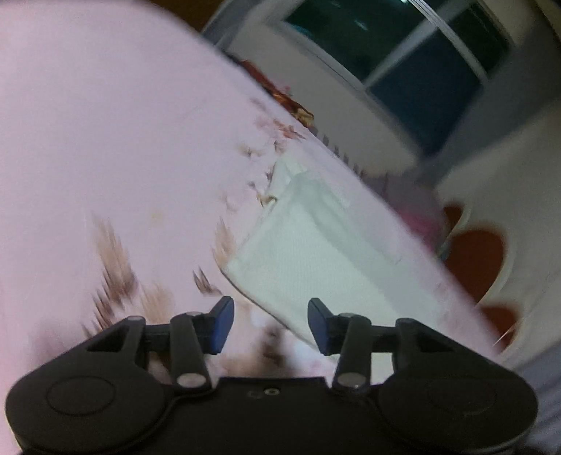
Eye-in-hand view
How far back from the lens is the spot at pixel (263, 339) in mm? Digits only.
167
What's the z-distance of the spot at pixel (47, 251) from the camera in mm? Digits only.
101
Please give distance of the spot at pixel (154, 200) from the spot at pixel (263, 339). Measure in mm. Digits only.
121
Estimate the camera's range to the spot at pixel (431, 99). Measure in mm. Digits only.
1636
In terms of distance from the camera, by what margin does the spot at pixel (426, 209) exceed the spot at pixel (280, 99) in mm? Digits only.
202
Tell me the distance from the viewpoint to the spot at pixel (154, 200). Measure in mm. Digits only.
175
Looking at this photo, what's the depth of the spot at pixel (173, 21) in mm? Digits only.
464
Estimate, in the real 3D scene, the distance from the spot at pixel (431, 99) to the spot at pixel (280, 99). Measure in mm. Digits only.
1205
